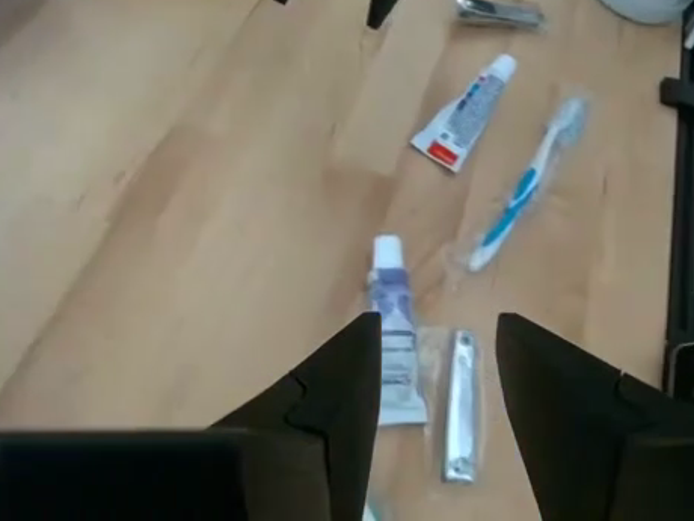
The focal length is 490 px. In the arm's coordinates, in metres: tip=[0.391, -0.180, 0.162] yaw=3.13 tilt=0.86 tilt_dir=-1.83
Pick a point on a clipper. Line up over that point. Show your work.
Clipper: at (457, 422)
Going straight down, the gripper lands at: (335, 431)
Offset right in the image ≈ 0.061 m
Offset up in the image ≈ 0.005 m
Image right, in the arm's axes = (cos(yaw), sin(yaw)) = (cos(3.13), sin(3.13)) = (-1.000, 0.012)
Image up, in the arm's axes = (-sin(yaw), cos(yaw)) = (-0.012, -1.000)
Move = offset right × image right + offset up × image up = 0.061 × (-1.000, 0.012) + 0.005 × (-0.012, -1.000) = (-0.061, -0.004) m
Goal = tip + move = (0.391, -0.180) + (-0.061, -0.004) = (0.330, -0.184) m
Distance to move = √((-0.061)² + (-0.004)²) = 0.061 m
Lined up already (within 0.02 m)? 0.061 ≥ 0.02, so no
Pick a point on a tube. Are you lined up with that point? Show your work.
Tube: at (394, 332)
Going straight down, the gripper lands at: (335, 431)
Offset right in the image ≈ 0.025 m
Offset up in the image ≈ 0.047 m
Image right, in the arm's axes = (cos(yaw), sin(yaw)) = (cos(3.13), sin(3.13)) = (-1.000, 0.012)
Image up, in the arm's axes = (-sin(yaw), cos(yaw)) = (-0.012, -1.000)
Move = offset right × image right + offset up × image up = 0.025 × (-1.000, 0.012) + 0.047 × (-0.012, -1.000) = (-0.026, -0.047) m
Goal = tip + move = (0.391, -0.180) + (-0.026, -0.047) = (0.365, -0.227) m
Distance to move = √((-0.026)² + (-0.047)²) = 0.054 m
Lined up (within 0.02 m)? 0.054 ≥ 0.02, so no
